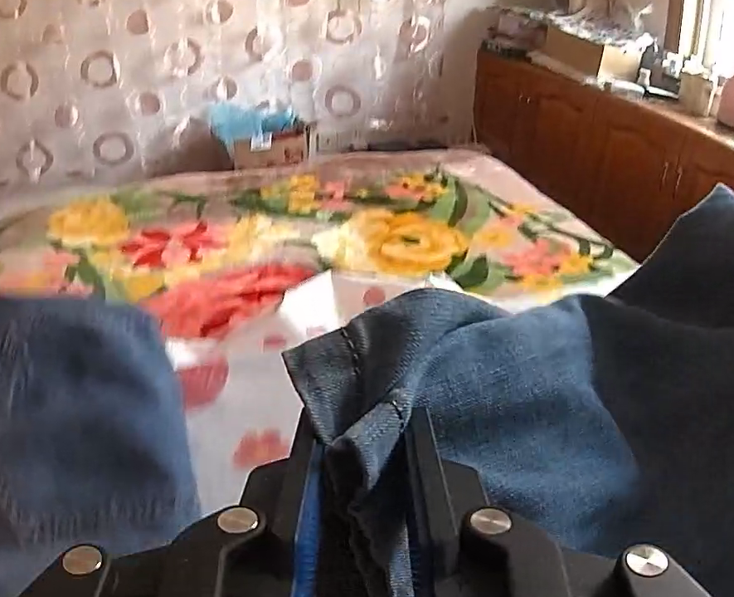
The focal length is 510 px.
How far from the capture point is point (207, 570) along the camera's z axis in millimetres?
63

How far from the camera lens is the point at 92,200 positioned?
112.8 centimetres

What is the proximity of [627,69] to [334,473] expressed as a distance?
191.4 cm

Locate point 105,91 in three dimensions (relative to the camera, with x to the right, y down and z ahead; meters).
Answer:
(-0.932, -0.740, 1.562)

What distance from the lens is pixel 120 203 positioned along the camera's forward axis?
1.124 m

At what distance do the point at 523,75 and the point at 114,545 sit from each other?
205.2 cm

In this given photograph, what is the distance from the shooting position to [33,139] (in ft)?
5.011

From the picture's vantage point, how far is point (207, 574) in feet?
0.203

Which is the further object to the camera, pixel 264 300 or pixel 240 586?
pixel 264 300

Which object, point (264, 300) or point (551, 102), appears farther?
point (551, 102)

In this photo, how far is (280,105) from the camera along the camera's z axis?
1.860m

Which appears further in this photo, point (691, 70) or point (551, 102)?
point (551, 102)

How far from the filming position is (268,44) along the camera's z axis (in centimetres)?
172.2

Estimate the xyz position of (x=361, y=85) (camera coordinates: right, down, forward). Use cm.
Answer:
(-2.3, -83.9, 191.4)

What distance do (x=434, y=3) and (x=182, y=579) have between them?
215.7 centimetres

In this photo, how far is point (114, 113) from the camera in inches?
63.54

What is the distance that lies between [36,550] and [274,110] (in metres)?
1.883
